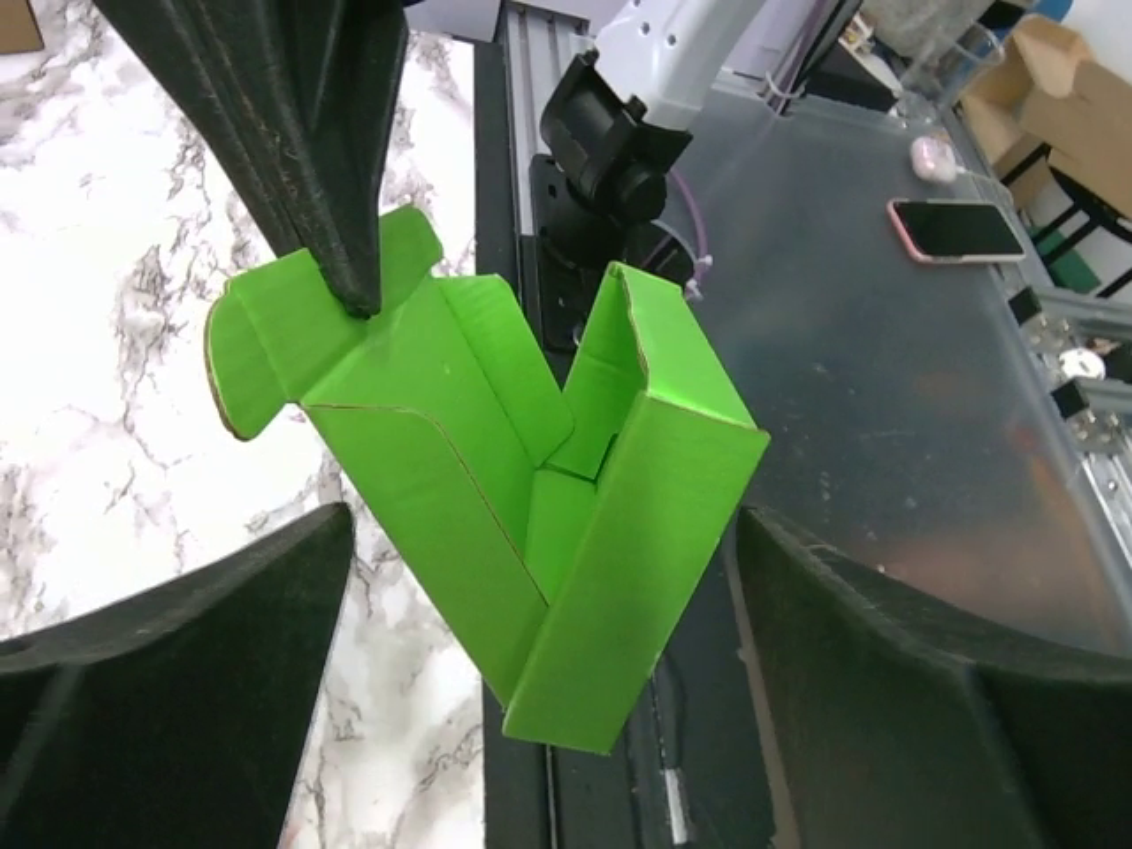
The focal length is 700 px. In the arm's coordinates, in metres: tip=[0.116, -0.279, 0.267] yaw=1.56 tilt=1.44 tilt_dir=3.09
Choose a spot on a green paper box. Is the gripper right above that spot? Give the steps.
Green paper box: pixel (556, 517)
Where the gripper would land: (424, 718)
Gap right in the image ≈ 0.021 m
Gap up in the image ≈ 0.032 m
Image right, in the arm's axes = (cos(yaw), sin(yaw)) = (cos(1.56), sin(1.56)) = (0.011, 1.000)
Image up, in the arm's axes = (-sin(yaw), cos(yaw)) = (-1.000, 0.011)
Move = gap right * image right + gap up * image up = 0.021 * (0.011, 1.000) + 0.032 * (-1.000, 0.011) = (-0.032, 0.021) m
Goal = tip + move = (0.116, -0.279) + (-0.032, 0.021) = (0.084, -0.258) m
Distance to move = sqrt((-0.032)^2 + 0.021^2) = 0.038 m
Lined up (within 0.02 m)? 0.038 >= 0.02, so no
